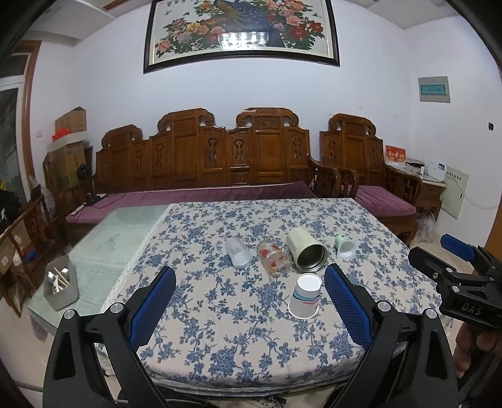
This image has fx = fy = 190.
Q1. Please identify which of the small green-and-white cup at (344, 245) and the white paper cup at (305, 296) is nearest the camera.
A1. The white paper cup.

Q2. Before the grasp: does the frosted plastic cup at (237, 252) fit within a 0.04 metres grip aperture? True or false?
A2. False.

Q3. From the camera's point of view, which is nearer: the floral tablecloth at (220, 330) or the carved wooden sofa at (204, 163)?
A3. The floral tablecloth.

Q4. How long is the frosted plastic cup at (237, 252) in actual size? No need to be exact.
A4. 0.09 metres.

